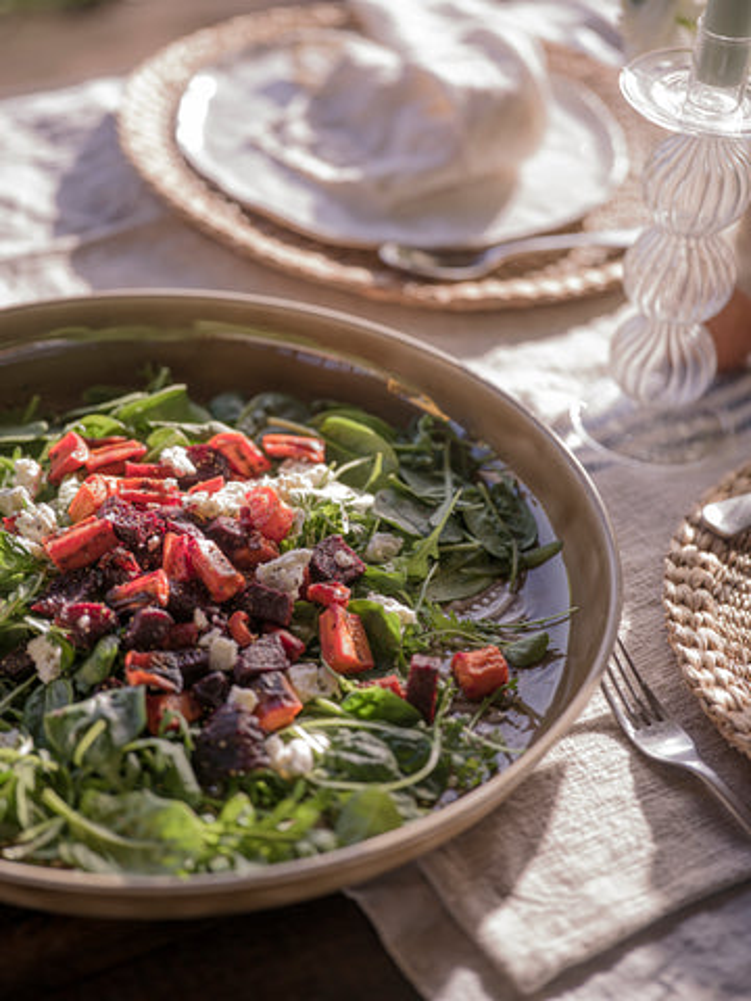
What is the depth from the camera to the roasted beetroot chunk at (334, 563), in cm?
65.4
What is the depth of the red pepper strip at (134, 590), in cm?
62.4
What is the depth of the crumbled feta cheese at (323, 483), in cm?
69.7
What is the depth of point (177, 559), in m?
0.64
